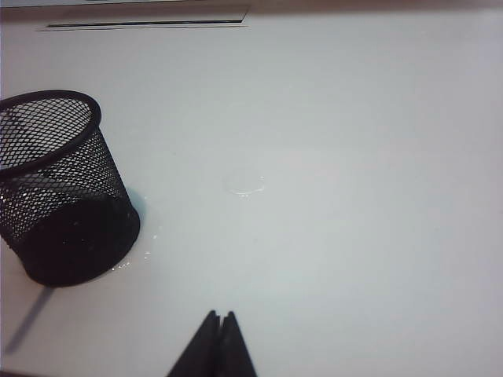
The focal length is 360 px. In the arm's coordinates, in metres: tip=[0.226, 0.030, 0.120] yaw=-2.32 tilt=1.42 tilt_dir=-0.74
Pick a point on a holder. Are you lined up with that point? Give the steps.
Holder: at (64, 196)
Going straight down, the gripper lands: below the picture
Gap right in the picture ~ -0.104 m
Gap up in the picture ~ 0.103 m
Picture right, in the arm's axes = (cos(yaw), sin(yaw)) = (cos(-2.32), sin(-2.32)) = (-0.681, -0.732)
Picture up, in the arm's axes = (-sin(yaw), cos(yaw)) = (0.732, -0.681)
Move = gap right * picture right + gap up * picture up = -0.104 * (-0.681, -0.732) + 0.103 * (0.732, -0.681) = (0.146, 0.006) m
Target = tip + move = (0.226, 0.030) + (0.146, 0.006) = (0.372, 0.036) m
Distance to move = sqrt(0.146**2 + 0.006**2) = 0.146 m
Lined up (within 0.02 m)? 0.146 >= 0.02, so no
